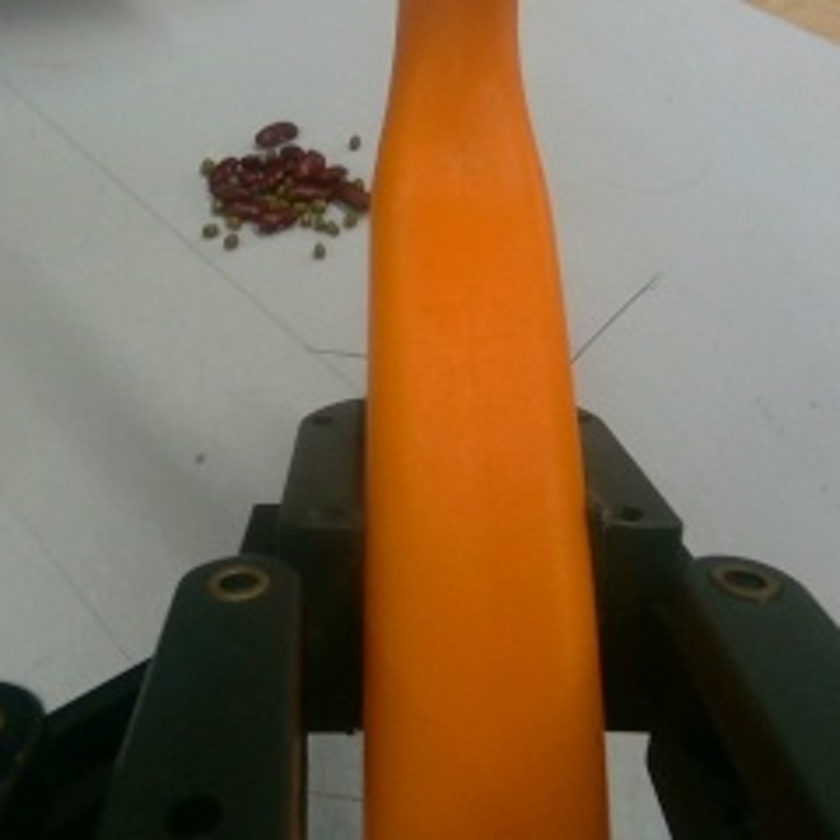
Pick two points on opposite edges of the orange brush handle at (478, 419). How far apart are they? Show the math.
Physical size ~ 2.3 cm
Edge pixels: (369, 419), (575, 419)
Apparent size = 575 - 369 = 206 px
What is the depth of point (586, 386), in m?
0.229
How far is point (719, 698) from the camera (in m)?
0.061
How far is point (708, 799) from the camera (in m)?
0.066
